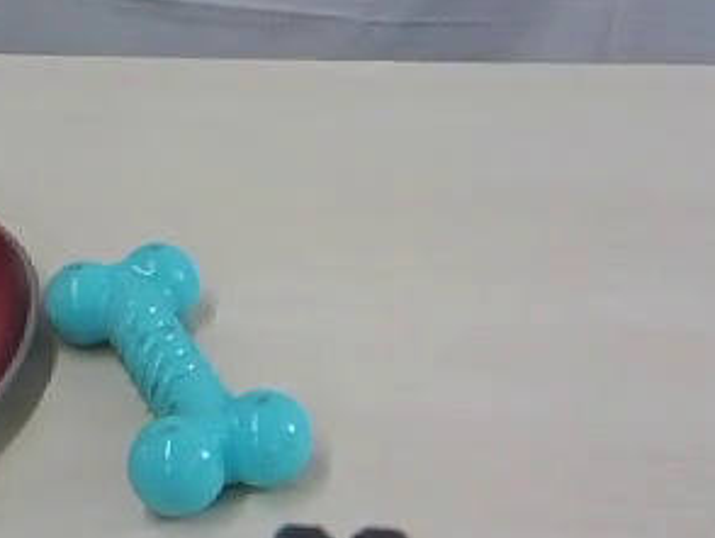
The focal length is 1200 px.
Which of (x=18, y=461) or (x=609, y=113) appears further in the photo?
(x=609, y=113)

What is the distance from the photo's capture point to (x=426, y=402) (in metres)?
0.423

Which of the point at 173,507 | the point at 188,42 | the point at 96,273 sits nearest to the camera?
the point at 173,507

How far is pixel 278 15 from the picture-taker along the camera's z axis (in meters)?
1.036

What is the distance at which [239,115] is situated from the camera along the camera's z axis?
0.624 m

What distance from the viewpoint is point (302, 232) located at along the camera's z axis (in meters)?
0.522

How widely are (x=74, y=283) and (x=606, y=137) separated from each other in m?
0.282

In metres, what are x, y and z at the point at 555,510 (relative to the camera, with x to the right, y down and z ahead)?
(0.062, 0.076, 0.379)

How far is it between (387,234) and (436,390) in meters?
0.109

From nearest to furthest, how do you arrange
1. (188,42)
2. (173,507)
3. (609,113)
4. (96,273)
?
1. (173,507)
2. (96,273)
3. (609,113)
4. (188,42)

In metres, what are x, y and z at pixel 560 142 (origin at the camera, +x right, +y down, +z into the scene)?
(0.099, -0.061, 0.592)

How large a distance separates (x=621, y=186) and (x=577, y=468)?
196 mm

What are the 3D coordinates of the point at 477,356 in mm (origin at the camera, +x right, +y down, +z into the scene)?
(45, 33, 446)

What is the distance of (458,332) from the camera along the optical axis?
0.459 m

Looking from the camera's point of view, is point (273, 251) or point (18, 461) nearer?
point (18, 461)

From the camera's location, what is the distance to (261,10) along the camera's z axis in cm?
103.5

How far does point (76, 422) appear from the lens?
41.5 cm

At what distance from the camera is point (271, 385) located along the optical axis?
1.417 ft

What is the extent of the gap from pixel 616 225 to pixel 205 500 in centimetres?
24.1

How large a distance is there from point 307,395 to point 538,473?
87 millimetres

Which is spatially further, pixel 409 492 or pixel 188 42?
pixel 188 42

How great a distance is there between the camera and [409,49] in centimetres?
105.2
